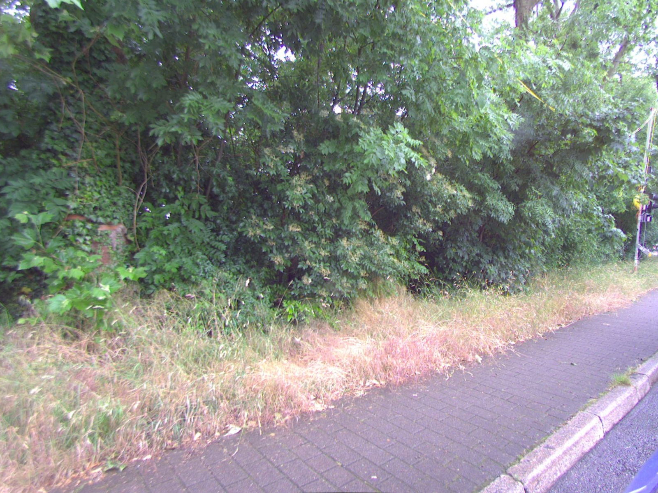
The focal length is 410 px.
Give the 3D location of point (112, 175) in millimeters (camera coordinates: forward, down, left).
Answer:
(4139, -683, 2143)

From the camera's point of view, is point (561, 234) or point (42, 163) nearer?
point (42, 163)

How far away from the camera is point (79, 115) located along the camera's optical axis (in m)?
3.98

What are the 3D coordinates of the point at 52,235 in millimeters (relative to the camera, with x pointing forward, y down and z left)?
(3886, -102, 2549)

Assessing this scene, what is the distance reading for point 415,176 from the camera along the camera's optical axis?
5817 mm

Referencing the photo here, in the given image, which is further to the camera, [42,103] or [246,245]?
[246,245]

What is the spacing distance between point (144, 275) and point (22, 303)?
101 centimetres

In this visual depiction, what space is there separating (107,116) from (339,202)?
2.71 m

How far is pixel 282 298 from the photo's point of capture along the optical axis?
5.42 metres

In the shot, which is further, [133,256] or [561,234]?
[561,234]

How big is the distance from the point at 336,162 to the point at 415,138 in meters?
1.25

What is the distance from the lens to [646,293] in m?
10.4

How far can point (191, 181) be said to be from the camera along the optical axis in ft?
14.4

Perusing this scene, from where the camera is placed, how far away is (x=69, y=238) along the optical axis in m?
3.89

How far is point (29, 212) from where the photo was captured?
3.58 metres

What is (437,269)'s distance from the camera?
815cm

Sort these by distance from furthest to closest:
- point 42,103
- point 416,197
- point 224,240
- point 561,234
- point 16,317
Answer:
1. point 561,234
2. point 416,197
3. point 224,240
4. point 42,103
5. point 16,317

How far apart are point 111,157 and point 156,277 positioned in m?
1.22

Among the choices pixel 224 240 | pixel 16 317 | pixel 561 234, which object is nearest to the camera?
pixel 16 317

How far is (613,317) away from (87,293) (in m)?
8.20

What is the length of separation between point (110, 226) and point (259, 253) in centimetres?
169

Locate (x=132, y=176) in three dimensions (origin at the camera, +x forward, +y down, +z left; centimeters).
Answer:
(486, -79, 228)

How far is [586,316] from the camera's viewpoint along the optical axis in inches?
281
